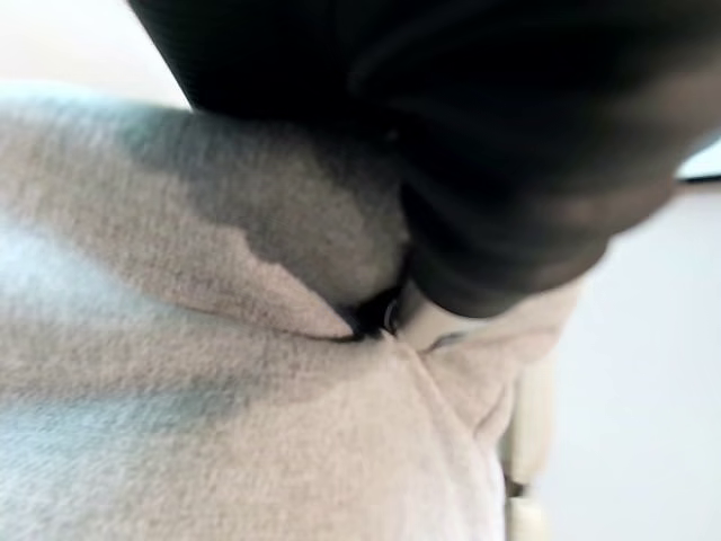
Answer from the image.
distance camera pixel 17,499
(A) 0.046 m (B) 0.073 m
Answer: B
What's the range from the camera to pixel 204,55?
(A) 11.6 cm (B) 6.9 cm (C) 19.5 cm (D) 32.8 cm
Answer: B
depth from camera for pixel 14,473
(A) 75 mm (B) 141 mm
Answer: A
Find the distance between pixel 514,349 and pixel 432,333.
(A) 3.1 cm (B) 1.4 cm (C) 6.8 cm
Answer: A
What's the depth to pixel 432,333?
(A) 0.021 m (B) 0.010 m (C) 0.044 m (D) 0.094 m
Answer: D
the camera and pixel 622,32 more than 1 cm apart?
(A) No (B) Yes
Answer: B
